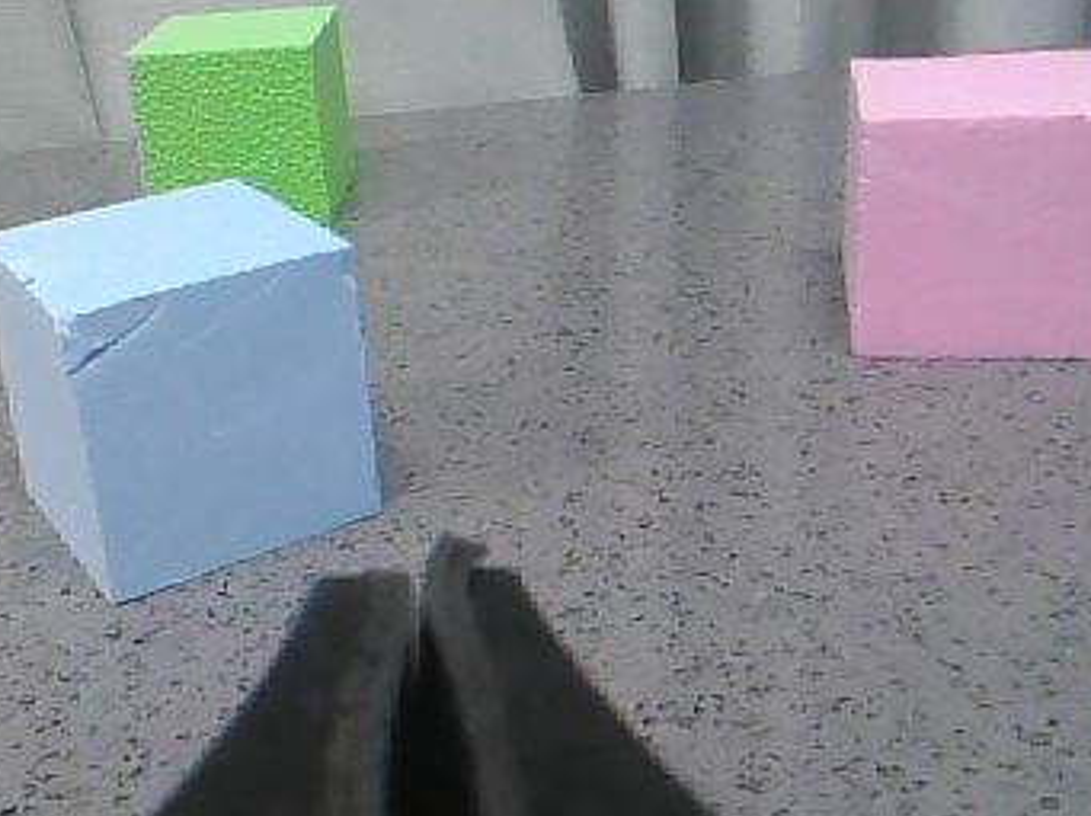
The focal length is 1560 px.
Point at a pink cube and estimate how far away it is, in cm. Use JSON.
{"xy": [996, 206], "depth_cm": 35.9}
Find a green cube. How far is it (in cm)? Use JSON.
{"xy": [235, 91], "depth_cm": 49.6}
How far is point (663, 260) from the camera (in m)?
0.456
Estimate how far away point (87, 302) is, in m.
0.287
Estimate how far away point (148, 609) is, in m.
0.302
